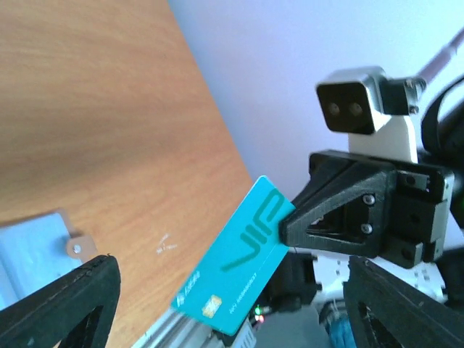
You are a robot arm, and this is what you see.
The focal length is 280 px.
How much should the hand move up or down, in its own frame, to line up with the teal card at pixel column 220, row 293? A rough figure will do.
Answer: 2 inches down
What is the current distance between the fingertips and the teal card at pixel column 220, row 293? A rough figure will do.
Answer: 3 inches
